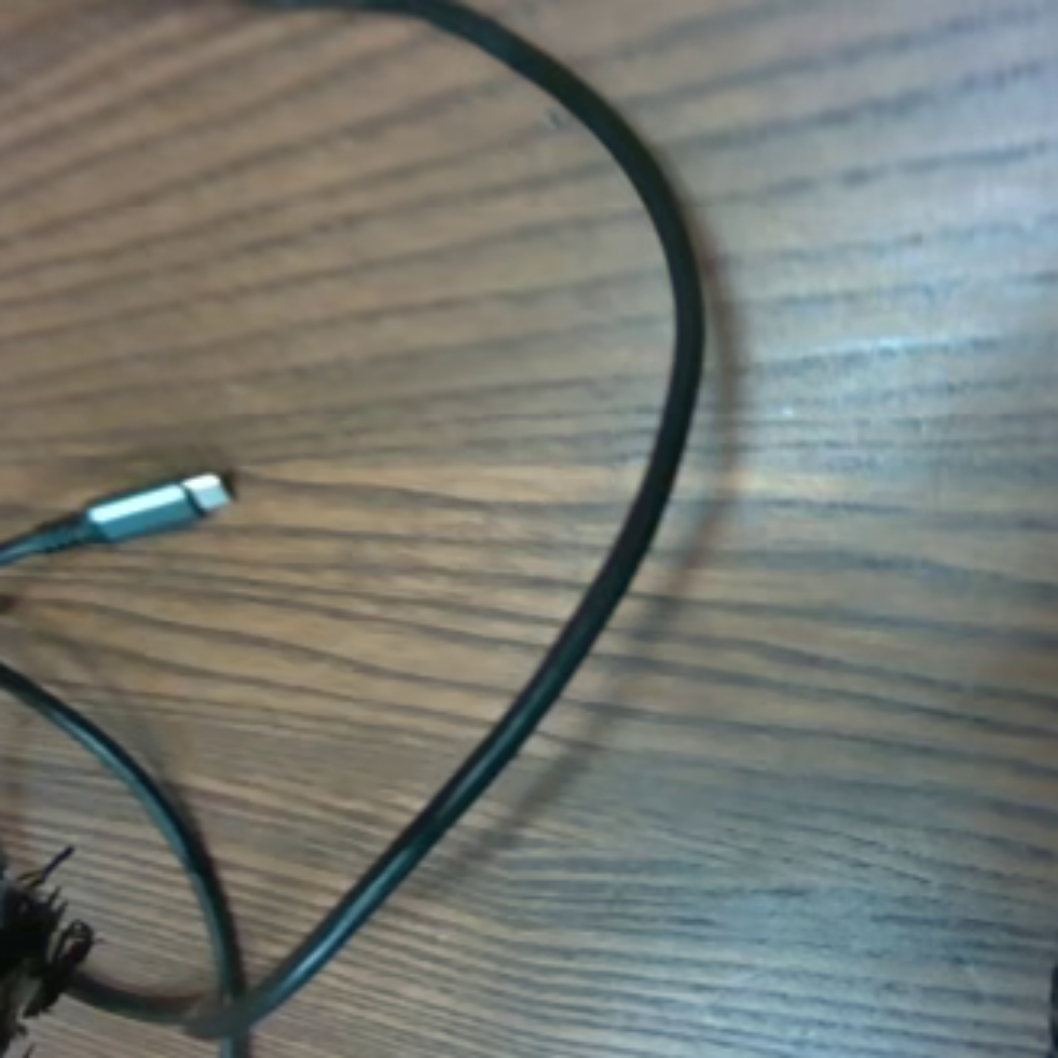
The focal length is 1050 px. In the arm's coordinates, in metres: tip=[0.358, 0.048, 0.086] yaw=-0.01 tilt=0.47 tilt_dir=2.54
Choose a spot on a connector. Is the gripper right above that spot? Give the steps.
Connector: pixel (153, 512)
Spot straight below the gripper: (767, 692)
Offset right in the picture ≈ -0.128 m
Offset up in the picture ≈ 0.026 m
Picture right, in the arm's axes = (cos(yaw), sin(yaw)) = (cos(-0.01), sin(-0.01)) = (1.000, -0.010)
Picture up, in the arm's axes = (-sin(yaw), cos(yaw)) = (0.010, 1.000)
Move = offset right × picture right + offset up × picture up = -0.128 × (1.000, -0.010) + 0.026 × (0.010, 1.000) = (-0.128, 0.027) m
New position = tip + move = (0.358, 0.048) + (-0.128, 0.027) = (0.230, 0.075) m
Distance to move = √((-0.128)² + 0.027²) = 0.131 m
Lined up (within 0.02 m)? 0.131 ≥ 0.02, so no
